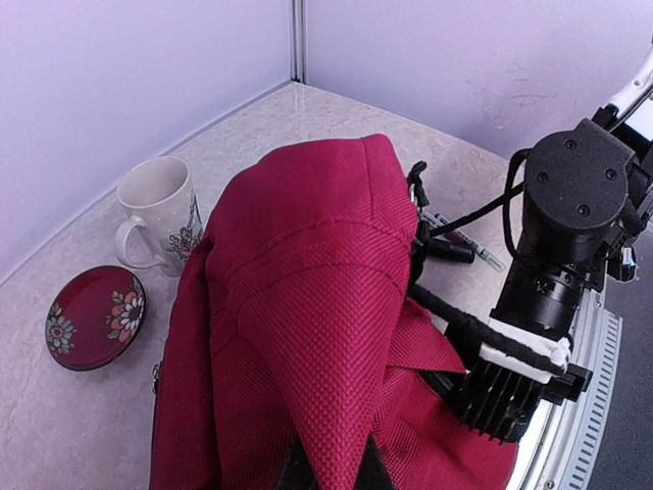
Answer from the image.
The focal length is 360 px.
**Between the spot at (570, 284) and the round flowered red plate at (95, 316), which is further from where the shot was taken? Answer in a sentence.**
My answer is the round flowered red plate at (95, 316).

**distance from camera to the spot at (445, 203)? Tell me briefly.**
22.0 inches.

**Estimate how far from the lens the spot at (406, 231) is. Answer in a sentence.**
The camera is 3.8 inches from the spot at (406, 231).

